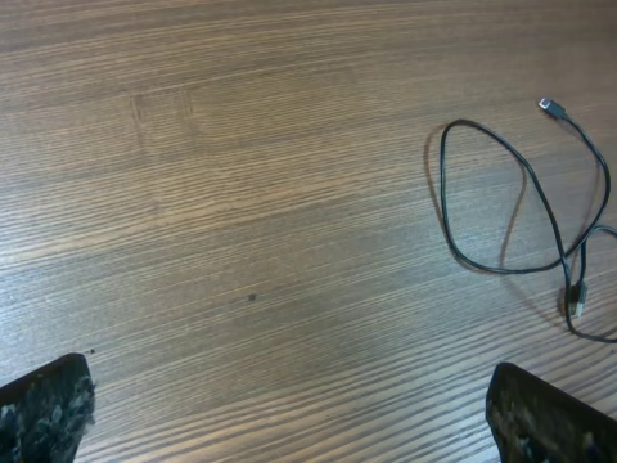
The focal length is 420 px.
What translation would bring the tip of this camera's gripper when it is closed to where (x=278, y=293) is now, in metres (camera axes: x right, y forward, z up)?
(-0.018, 0.205, -0.011)

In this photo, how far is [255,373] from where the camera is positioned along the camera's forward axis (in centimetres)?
28.9

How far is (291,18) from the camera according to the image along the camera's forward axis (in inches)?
12.92

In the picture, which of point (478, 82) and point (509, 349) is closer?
point (509, 349)

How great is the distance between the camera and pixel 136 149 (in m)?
0.283

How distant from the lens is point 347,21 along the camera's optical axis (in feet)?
1.123

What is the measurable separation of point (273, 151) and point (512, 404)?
253 mm

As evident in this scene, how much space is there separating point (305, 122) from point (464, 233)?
0.160 metres

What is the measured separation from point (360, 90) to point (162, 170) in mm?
168

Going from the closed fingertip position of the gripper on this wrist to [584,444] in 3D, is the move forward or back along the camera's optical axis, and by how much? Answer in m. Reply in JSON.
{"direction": "back", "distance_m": 0.028}

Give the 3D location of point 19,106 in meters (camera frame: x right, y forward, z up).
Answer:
(-0.189, 0.265, 0.082)

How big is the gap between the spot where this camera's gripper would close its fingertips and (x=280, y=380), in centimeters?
21.1

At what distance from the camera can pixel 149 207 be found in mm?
281

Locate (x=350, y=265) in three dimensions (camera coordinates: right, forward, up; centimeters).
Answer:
(3.1, 31.8, -2.6)

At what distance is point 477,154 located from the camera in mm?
364

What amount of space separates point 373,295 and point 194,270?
0.442 feet

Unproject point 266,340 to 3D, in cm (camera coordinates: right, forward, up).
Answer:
(-3.0, 29.3, -7.7)

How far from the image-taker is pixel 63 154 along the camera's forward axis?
0.883 feet

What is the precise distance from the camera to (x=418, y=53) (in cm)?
35.9

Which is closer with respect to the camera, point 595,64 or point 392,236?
point 392,236

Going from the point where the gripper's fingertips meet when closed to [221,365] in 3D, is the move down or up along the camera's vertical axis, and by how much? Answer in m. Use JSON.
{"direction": "down", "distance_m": 0.058}

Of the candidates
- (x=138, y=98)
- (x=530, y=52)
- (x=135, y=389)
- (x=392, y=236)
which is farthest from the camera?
(x=530, y=52)

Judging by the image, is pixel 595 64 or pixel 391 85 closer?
pixel 391 85

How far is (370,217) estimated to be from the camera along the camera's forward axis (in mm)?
328

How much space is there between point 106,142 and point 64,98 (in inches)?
1.55

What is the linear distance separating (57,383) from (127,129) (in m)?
0.239

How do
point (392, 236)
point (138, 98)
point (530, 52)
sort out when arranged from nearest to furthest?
1. point (138, 98)
2. point (392, 236)
3. point (530, 52)
